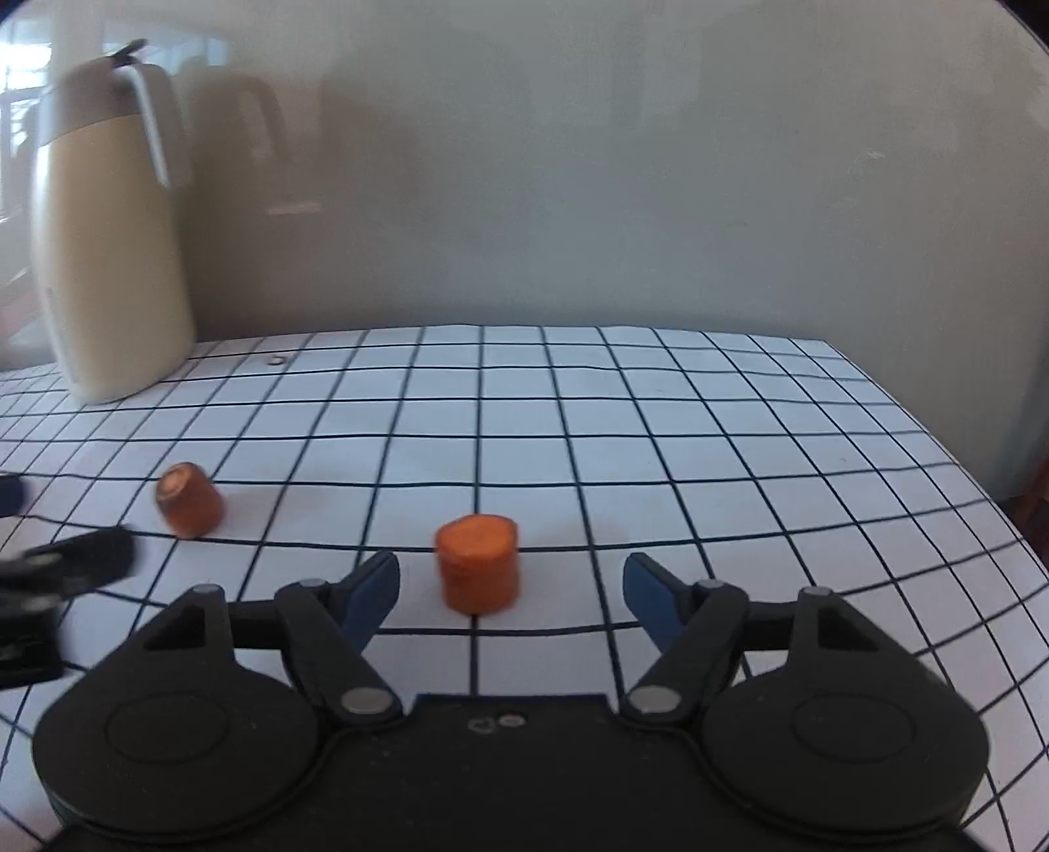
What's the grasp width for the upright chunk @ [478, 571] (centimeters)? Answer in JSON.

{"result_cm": 2.8}

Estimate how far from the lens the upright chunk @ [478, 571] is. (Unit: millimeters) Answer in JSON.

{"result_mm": 156}

